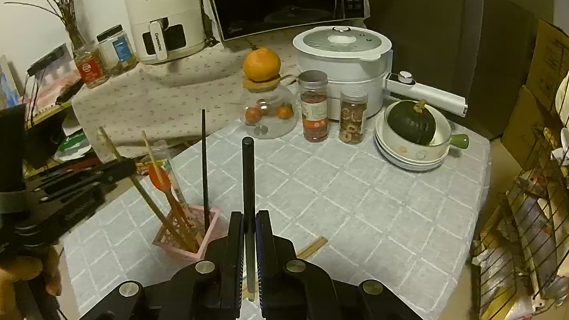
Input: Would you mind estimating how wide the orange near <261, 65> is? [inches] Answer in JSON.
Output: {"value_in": 3.0}
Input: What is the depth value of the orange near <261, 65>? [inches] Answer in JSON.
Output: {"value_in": 19.0}
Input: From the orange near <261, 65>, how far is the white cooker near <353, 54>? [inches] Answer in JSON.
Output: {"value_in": 7.4}
